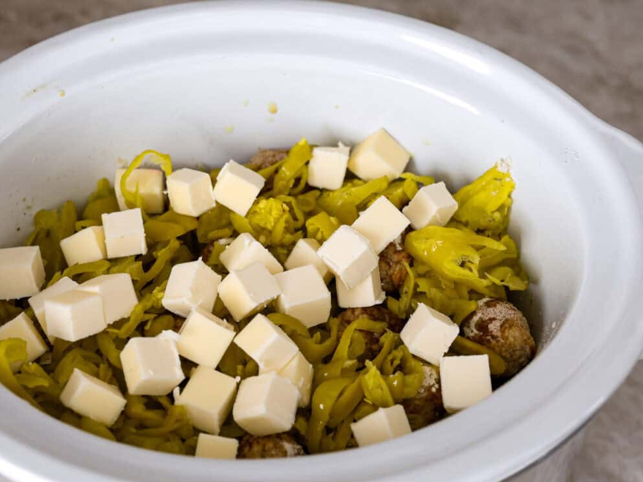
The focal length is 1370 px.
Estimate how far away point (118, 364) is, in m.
0.537
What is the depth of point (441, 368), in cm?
51.4
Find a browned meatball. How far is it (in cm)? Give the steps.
Position in the image: (501, 333)
Edge pixels: (477, 308), (529, 361)
Apparent span = sqrt((529 - 477)^2 + (361 - 308)^2) = 74 px
Real span ≈ 2.9 cm
Distance from the camera = focal length * real span / apparent span = 1370 * 2.9 / 74 = 53.7 cm
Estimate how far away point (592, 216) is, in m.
0.514
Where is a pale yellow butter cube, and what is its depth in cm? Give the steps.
Position in the image: (207, 398)
Edge pixels: (204, 430), (211, 368)
Apparent span = sqrt((211 - 204)^2 + (430 - 368)^2) = 62 px
Real span ≈ 2.4 cm
Distance from the camera = focal length * real span / apparent span = 1370 * 2.4 / 62 = 53.0 cm
